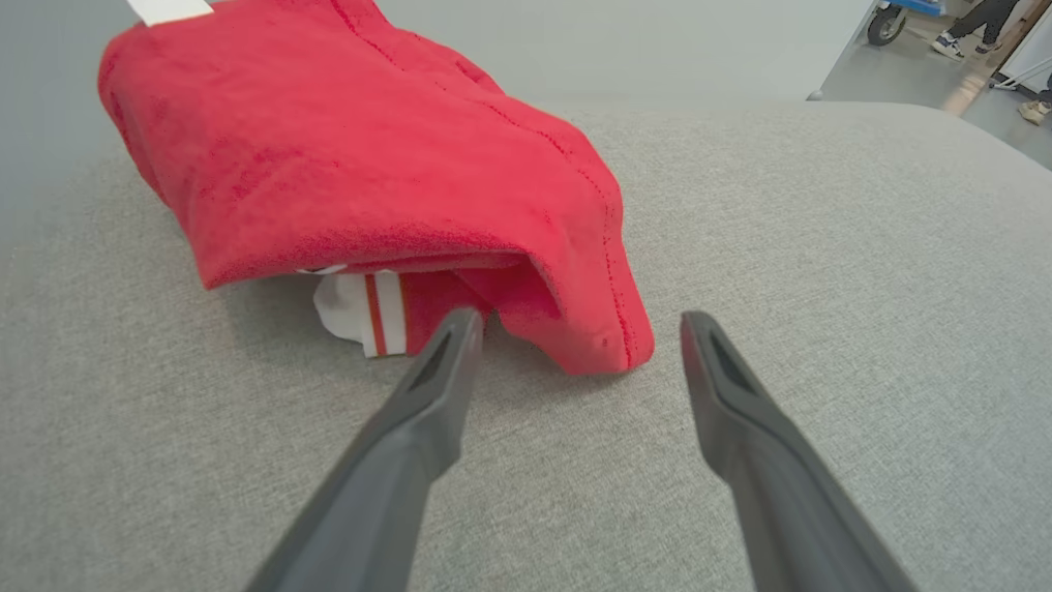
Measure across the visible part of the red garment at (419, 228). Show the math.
Actual size ≈ 21.9 cm
Edges: (134, 26), (621, 370)
Apparent size = √((621 - 134)² + (370 - 26)²) = 596 px
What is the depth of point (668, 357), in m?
0.220
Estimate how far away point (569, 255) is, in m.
0.157
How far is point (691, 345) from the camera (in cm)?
10.0
